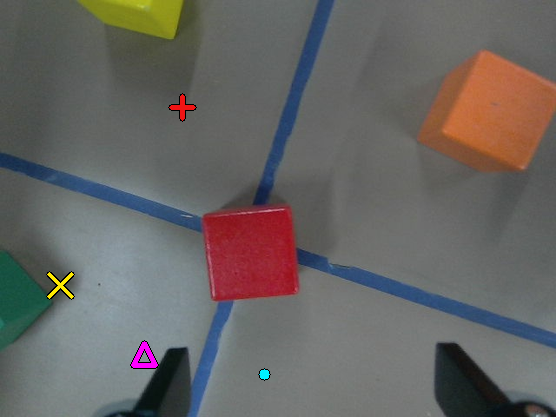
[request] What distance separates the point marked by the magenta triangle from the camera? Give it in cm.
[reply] 28 cm
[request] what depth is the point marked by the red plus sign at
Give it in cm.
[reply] 26 cm
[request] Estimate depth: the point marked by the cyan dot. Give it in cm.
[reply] 27 cm
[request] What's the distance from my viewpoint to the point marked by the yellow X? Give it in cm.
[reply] 27 cm
